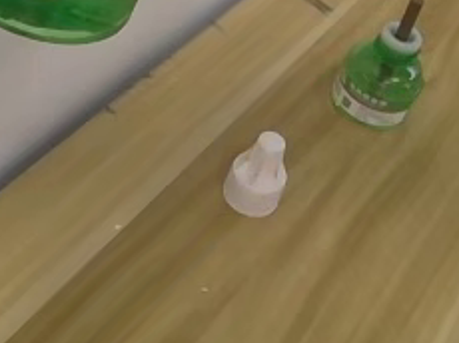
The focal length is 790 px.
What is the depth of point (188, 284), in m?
0.329
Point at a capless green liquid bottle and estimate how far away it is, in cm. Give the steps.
Location: (380, 76)
Edge pixels: (358, 44), (425, 77)
Span in the image = sqrt((425 - 358)^2 + (77 - 44)^2) = 75 px
True span: about 3.7 cm
Depth = focal length * true span / span in the image = 790 * 3.7 / 75 = 39.0 cm
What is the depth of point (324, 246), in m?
0.350
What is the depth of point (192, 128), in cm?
38.7
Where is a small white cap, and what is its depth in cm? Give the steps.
Location: (256, 176)
Edge pixels: (241, 214), (277, 132)
Span in the image = sqrt((277 - 241)^2 + (214 - 132)^2) = 90 px
True span: about 4.1 cm
Depth = focal length * true span / span in the image = 790 * 4.1 / 90 = 36.0 cm
